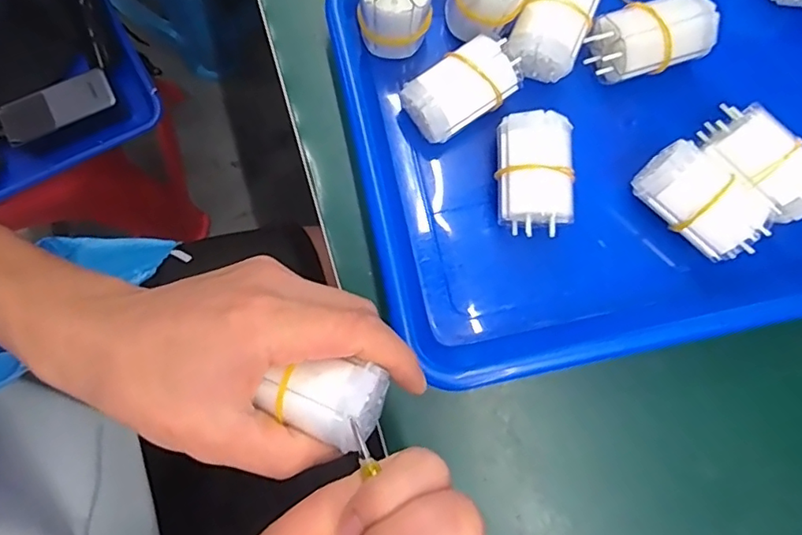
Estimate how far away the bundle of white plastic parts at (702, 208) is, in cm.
29.3
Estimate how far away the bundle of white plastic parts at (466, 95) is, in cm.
30.6
